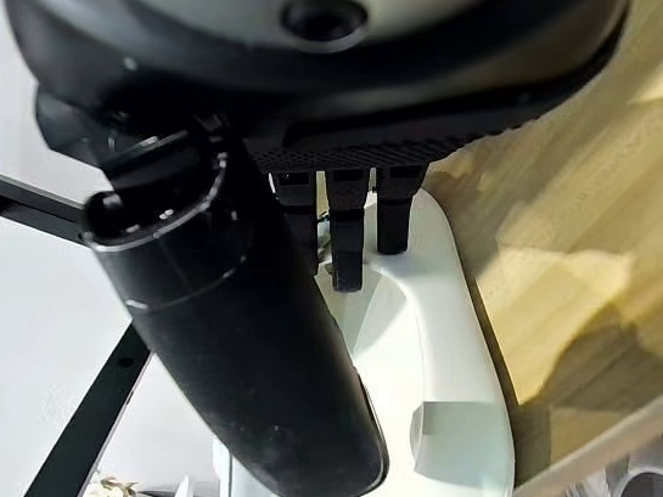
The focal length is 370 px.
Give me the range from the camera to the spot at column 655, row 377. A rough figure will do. 0.11 m
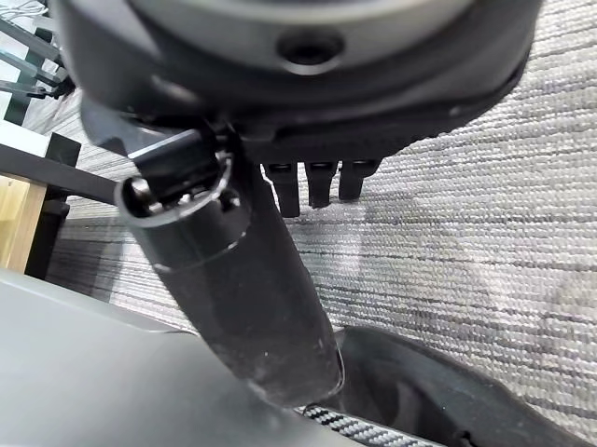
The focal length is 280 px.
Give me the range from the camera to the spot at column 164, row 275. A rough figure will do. 0.06 m
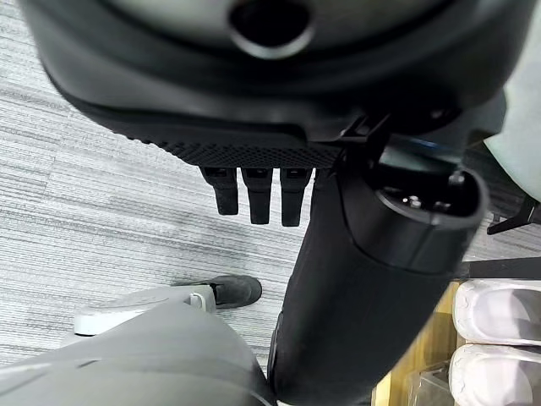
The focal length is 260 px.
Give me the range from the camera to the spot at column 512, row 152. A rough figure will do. 0.55 m
